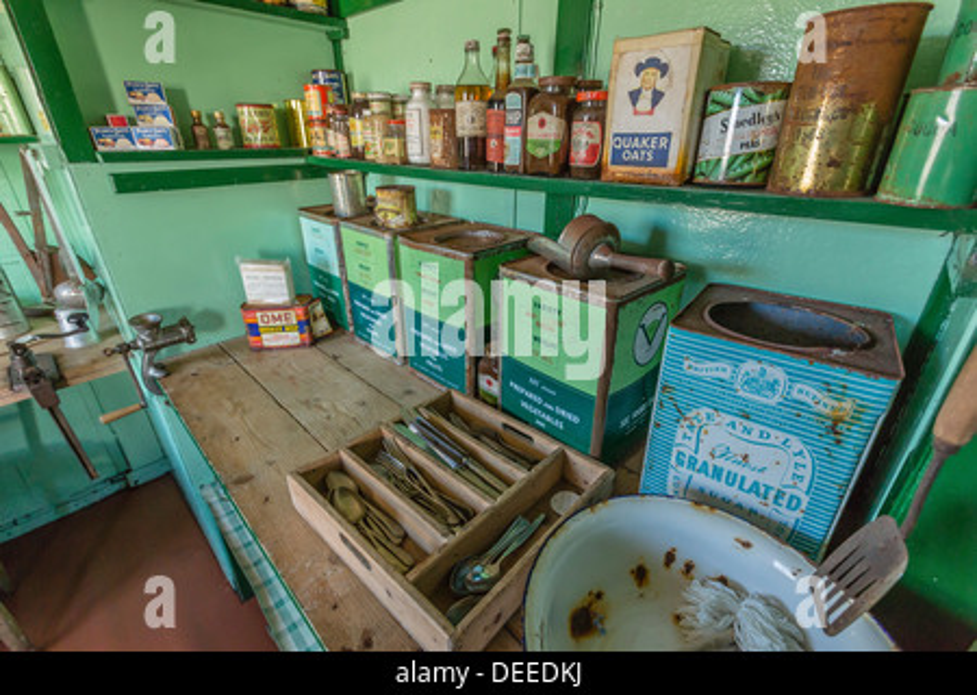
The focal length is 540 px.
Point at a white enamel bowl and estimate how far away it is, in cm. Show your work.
Pixel: (654, 570)
Edge pixels: (533, 574), (876, 622)
Size in the image = sqrt((876 - 533)^2 + (622 - 574)^2) = 346 px
Actual size: about 40.4 cm
Depth = focal length * actual size / size in the image = 540 * 40.4 / 346 = 63.1 cm
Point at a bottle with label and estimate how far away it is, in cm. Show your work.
Pixel: (498, 105)
Edge pixels: (493, 170), (504, 29)
Size in the image = sqrt((504 - 493)^2 + (170 - 29)^2) = 141 px
Actual size: about 22.3 cm
Depth = focal length * actual size / size in the image = 540 * 22.3 / 141 = 85.4 cm
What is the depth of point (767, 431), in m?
0.611
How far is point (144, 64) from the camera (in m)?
1.099
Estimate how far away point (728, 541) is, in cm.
62.0
